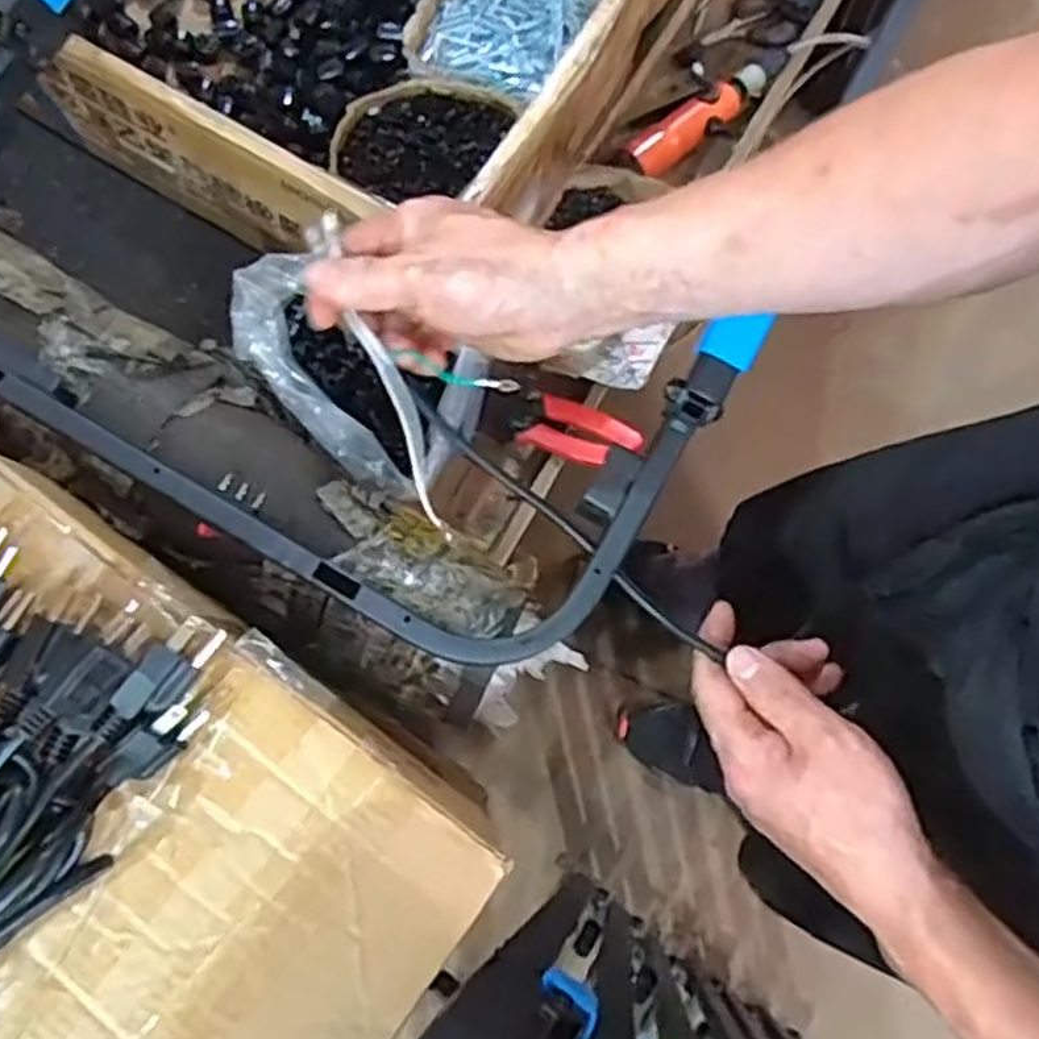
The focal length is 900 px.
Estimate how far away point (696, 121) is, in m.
0.814
